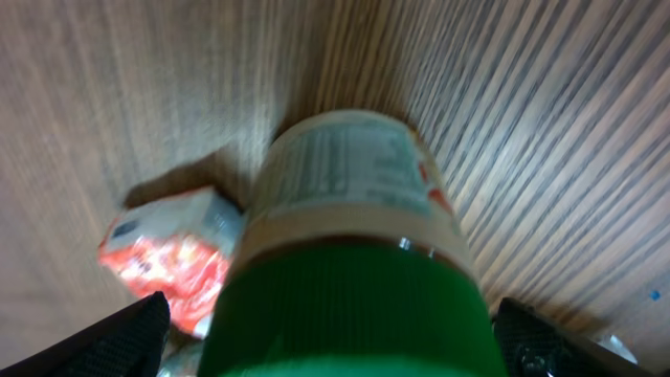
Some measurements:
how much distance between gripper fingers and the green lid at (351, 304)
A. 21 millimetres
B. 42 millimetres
B

